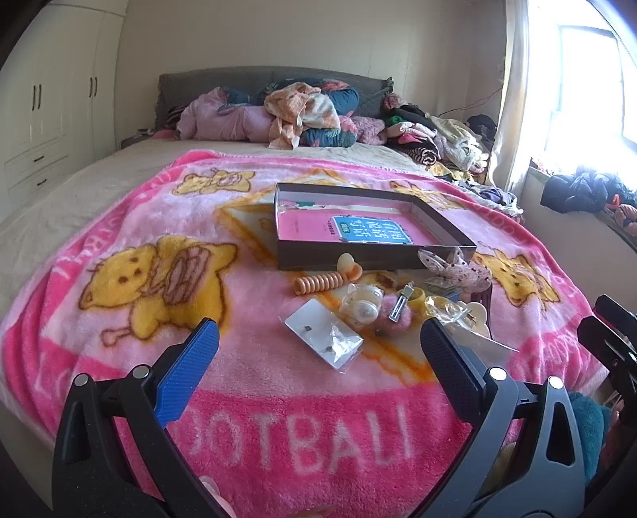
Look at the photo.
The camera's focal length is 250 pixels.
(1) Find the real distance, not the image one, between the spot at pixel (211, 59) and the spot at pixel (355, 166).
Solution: Roughly 208.3 cm.
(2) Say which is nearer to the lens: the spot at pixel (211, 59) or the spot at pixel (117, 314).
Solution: The spot at pixel (117, 314) is nearer.
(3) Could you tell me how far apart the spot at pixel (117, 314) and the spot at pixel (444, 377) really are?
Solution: About 28.6 cm, straight-line.
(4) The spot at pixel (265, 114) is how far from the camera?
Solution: Looks like 116.7 cm.
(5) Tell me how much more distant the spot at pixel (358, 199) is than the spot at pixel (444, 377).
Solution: Just about 41.4 cm.
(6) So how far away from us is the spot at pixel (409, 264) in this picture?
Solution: Depth: 31.6 cm.
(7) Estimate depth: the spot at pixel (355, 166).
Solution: I'd say 82.2 cm.
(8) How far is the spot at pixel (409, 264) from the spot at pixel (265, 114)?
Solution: The distance is about 121.9 cm.
